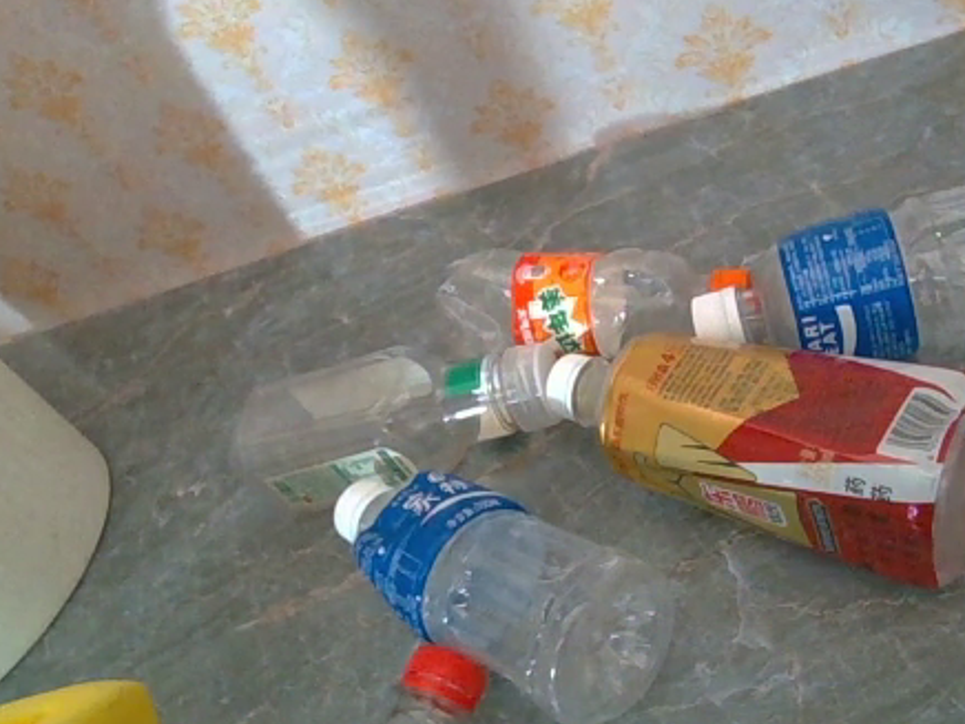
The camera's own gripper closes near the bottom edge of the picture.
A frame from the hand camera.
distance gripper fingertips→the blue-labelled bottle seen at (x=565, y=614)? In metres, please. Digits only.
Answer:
0.198
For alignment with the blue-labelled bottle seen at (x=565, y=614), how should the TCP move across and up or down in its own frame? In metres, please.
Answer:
left 0.007 / down 0.119
